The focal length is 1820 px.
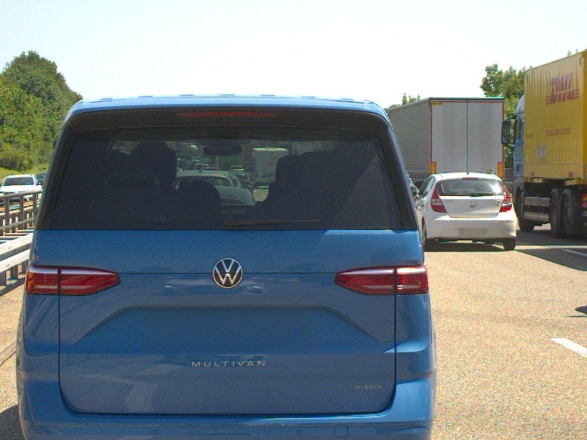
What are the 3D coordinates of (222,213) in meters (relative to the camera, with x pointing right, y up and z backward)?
(-0.32, 0.03, -8.10)

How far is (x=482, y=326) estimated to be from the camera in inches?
709

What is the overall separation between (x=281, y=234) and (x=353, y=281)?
365 millimetres

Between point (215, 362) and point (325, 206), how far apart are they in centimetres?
87

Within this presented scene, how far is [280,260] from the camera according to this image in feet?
25.2

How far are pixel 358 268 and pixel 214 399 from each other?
0.82 metres

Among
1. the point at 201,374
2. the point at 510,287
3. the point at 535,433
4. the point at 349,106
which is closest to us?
the point at 201,374

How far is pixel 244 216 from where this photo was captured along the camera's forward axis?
778 cm

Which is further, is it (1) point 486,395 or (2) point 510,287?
(2) point 510,287

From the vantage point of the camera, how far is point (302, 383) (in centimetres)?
775

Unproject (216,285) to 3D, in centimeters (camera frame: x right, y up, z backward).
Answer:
(-32, -28, -771)

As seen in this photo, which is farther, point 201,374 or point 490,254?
point 490,254

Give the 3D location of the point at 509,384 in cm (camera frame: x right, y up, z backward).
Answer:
(156, -119, -1327)

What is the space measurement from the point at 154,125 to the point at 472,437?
371 centimetres

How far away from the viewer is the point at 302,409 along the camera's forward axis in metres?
7.75

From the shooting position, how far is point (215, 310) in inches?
303

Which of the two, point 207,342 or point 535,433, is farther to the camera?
point 535,433

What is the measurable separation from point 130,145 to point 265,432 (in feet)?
4.50

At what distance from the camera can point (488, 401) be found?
1229 cm

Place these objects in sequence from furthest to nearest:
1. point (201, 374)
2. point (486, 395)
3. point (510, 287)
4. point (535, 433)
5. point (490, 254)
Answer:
point (490, 254)
point (510, 287)
point (486, 395)
point (535, 433)
point (201, 374)

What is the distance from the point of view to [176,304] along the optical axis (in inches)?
303

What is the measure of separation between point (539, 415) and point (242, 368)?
4.32 metres

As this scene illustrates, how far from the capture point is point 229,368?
7.71 metres
